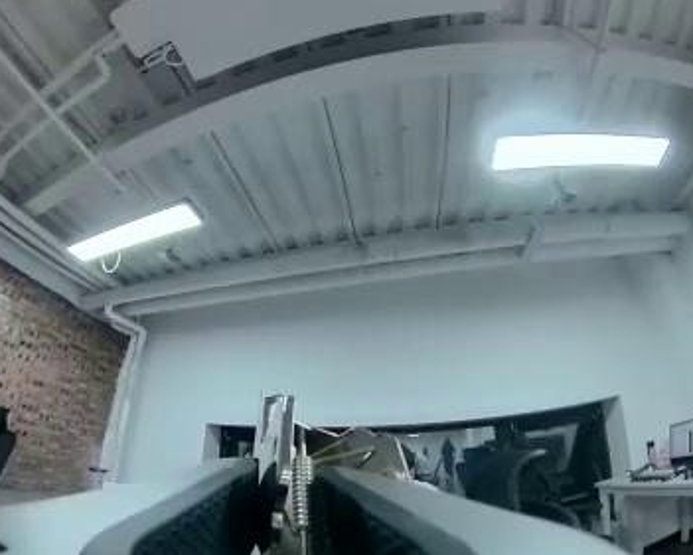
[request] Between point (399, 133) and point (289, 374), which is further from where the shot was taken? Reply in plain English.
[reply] Looking at point (289, 374) and point (399, 133), the one further back is point (289, 374).
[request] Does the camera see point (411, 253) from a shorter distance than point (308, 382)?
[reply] yes
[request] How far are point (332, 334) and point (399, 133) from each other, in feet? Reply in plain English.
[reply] The segment joining point (332, 334) and point (399, 133) has a length of 5.3 ft.
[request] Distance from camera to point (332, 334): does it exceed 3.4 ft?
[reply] yes
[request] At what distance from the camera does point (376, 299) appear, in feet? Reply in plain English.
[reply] Point (376, 299) appears at a camera distance of 8.5 ft.
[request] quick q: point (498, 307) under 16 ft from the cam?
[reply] yes
